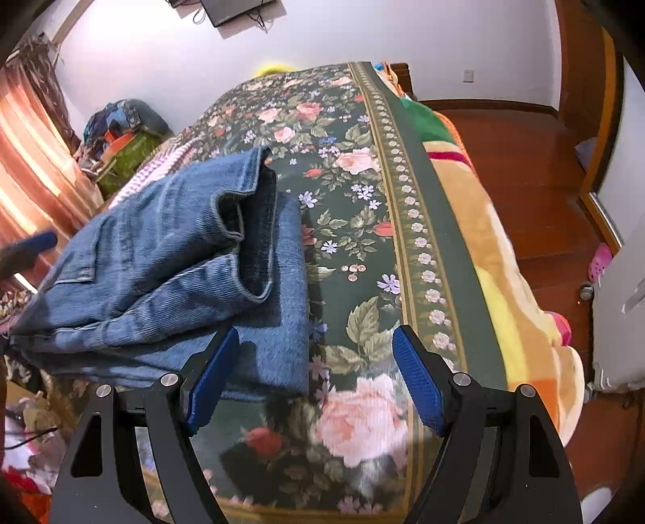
Of the flowered bedspread seen at <351, 225> and the jeans seen at <169, 274>, which one is farther from the camera? -> The flowered bedspread.
What is the distance between the camera and the spot at <183, 303>, in inches? -> ~4.6 inches.
How far does the camera sit from the spot at <425, 362>, in inches? -> ~3.2 inches.
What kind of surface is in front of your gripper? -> It is a bed or similar surface covered with a dark green, flower-patterned cloth.
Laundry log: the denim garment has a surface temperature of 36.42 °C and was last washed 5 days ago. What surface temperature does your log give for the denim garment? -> 36.42 °C
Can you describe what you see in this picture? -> Folded blue denim jeans lie on a flower-patterned cover in a room with a curtain on the left and a reddish-brown floor on the right, with my two gripper fingers in the foreground.
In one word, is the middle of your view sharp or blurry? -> Sharp
How far away does the yellow-orange blanket seen at <508, 283> sit from the point where this was shot, in inches? -> ~6.0 inches.
